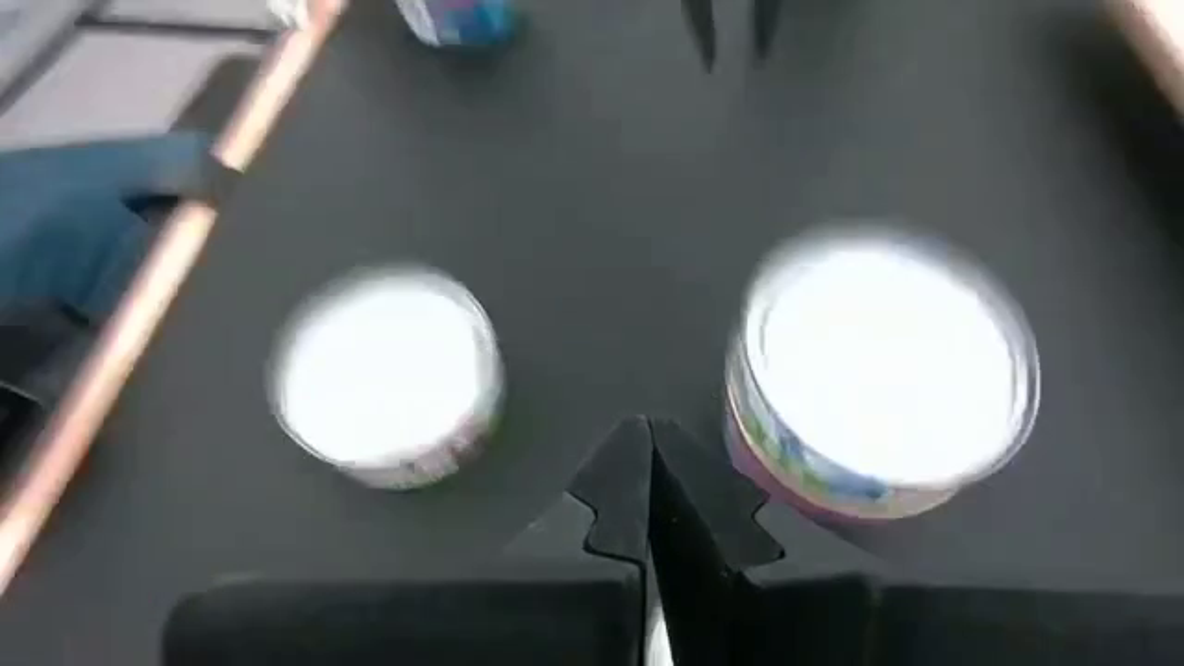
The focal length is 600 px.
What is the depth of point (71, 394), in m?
0.27
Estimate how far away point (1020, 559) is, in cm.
22.0
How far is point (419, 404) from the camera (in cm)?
22.6
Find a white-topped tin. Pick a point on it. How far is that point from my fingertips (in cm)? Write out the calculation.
Where the fingertips would meet: at (647, 439), depth ≈ 10.9 cm
White-topped tin: at (383, 382), depth ≈ 23.2 cm
Forward = object depth - fingertip depth = 23.2 - 10.9 = 12.3 cm
Right of the fingertips ≈ -9.0 cm
Down from the fingertips ≈ -0.1 cm
Straight-line distance = √(forward² + right² + down²) = √(12.3² + (-9.0)² + (-0.1)²) = 15.2 cm
